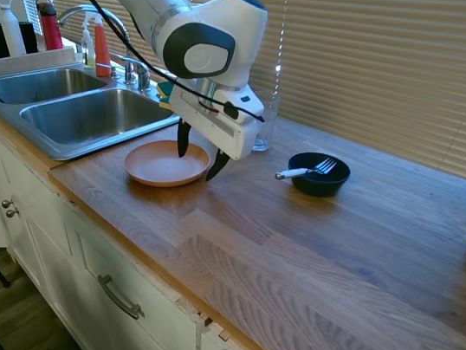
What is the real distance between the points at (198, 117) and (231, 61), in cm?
14.9
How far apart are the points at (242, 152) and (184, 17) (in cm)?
23.8
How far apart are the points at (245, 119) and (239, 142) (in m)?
0.05
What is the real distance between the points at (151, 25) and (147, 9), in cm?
3.5
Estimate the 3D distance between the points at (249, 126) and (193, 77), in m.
0.13
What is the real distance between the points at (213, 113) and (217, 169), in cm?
11.6
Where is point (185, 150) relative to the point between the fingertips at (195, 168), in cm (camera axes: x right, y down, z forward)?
-2.1, -3.9, 0.6
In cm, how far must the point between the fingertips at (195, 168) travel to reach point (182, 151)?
4.6
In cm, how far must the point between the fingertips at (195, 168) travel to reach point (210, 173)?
5.4
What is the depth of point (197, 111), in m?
0.64
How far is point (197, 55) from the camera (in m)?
0.48
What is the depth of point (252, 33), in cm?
50.7
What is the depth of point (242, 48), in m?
0.52
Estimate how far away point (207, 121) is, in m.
0.63
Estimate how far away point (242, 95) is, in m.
0.58
